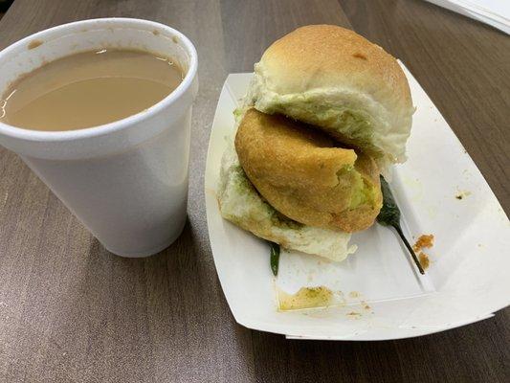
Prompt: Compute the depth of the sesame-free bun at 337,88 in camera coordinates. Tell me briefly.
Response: Roughly 24.3 cm from the viewpoint.

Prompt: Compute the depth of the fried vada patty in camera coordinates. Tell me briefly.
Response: Roughly 24.7 cm from the viewpoint.

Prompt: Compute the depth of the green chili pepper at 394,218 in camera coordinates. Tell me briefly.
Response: Roughly 28.8 cm from the viewpoint.

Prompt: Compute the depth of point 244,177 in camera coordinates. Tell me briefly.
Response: Roughly 27.6 cm from the viewpoint.

